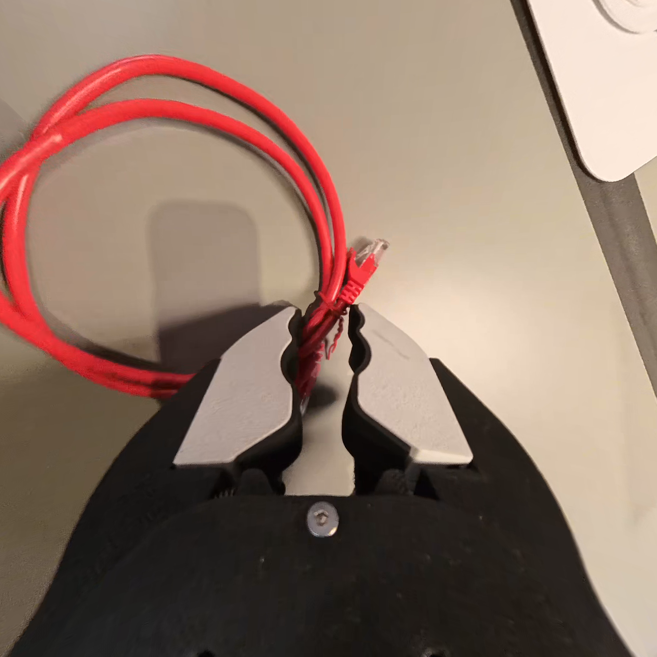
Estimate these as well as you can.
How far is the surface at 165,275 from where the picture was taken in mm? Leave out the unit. 132
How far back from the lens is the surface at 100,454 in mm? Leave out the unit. 132
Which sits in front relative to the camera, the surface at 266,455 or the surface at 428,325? surface at 266,455
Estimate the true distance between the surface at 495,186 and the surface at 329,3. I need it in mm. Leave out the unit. 129
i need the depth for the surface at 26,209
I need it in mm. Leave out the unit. 114
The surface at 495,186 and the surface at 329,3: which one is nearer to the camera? surface at 329,3
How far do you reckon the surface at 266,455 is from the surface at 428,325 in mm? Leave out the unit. 129
